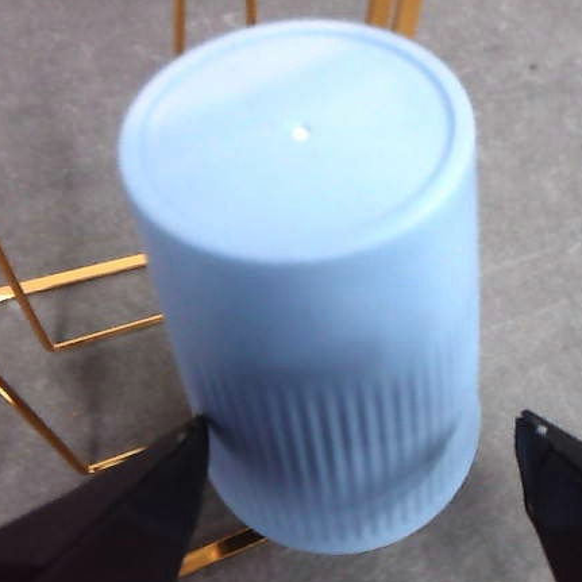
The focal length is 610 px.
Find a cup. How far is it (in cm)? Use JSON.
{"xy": [315, 255], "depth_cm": 8.5}
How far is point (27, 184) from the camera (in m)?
0.28
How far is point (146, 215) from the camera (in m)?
0.09
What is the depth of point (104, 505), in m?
0.09
